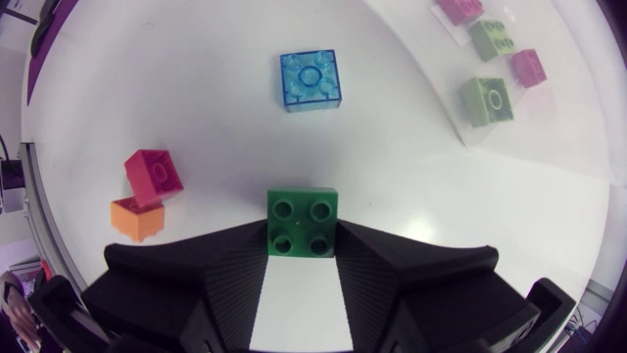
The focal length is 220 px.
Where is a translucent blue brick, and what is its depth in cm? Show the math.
Location: (310, 77)
Edges: (282, 83), (338, 77)
Apparent size = sqrt((338 - 282)^2 + (83 - 77)^2) = 56 px
True size ≈ 3.0 cm
Distance from the camera = focal length * true size / apparent size = 220 * 3.0 / 56 = 11.8 cm
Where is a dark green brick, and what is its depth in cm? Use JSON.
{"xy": [301, 206], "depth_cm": 9.5}
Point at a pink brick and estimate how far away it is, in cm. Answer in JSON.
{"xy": [151, 172], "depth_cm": 11.3}
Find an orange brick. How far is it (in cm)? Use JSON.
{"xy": [138, 221], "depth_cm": 11.2}
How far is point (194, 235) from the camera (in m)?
0.140
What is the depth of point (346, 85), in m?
0.132
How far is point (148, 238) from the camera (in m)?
0.143
